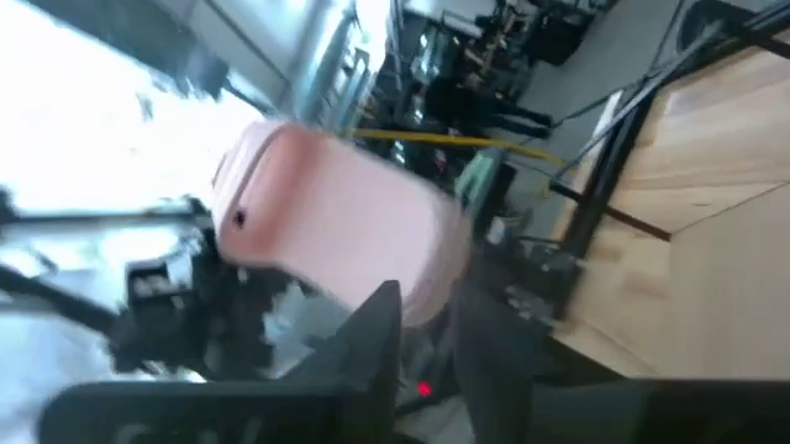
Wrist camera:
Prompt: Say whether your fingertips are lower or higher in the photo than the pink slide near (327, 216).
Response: lower

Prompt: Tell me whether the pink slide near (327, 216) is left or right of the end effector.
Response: left

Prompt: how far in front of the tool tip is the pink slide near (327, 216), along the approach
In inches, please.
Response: 6.4

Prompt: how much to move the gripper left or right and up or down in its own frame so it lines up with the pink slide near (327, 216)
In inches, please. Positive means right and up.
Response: [-2.1, -1.4]

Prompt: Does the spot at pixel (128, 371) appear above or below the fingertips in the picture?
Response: below

